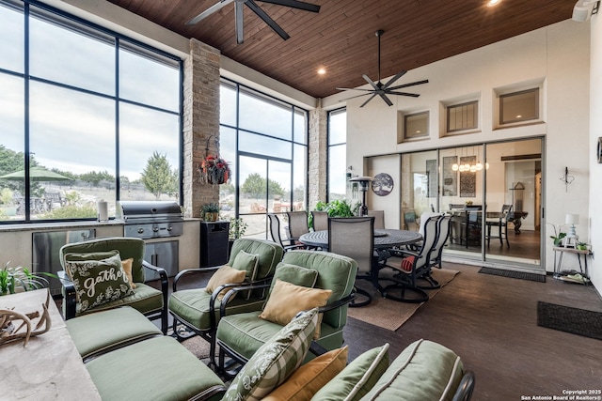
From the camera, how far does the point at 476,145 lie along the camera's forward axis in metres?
5.52

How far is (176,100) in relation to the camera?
5141 mm

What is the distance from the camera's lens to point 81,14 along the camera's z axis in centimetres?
400

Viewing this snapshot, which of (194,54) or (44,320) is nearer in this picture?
(44,320)

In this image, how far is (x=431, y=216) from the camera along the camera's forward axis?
3559mm

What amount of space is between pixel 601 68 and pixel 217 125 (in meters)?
5.81

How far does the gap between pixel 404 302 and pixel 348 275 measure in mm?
1905

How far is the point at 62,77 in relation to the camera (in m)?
3.96

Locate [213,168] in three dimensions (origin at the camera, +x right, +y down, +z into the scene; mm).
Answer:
(-1584, -576, 4945)

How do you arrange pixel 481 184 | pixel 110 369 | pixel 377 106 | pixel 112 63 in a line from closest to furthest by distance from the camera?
pixel 110 369
pixel 112 63
pixel 481 184
pixel 377 106

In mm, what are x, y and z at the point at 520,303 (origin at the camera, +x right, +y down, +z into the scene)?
(2686, 1265, 3357)

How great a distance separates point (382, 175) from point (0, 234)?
674cm

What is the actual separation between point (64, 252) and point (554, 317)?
4.79 m

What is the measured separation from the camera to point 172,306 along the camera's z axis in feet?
7.52

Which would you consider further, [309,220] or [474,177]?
[309,220]

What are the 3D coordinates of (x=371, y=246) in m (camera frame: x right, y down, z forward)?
(0.83, 0.54, 3.23)

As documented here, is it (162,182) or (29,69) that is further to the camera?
(162,182)

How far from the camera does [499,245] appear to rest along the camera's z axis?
5.40 m

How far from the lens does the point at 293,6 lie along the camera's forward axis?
302cm

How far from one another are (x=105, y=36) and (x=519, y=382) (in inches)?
256

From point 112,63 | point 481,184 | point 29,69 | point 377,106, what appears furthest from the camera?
point 377,106

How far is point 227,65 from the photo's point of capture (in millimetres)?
5645

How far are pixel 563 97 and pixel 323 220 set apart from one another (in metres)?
4.55
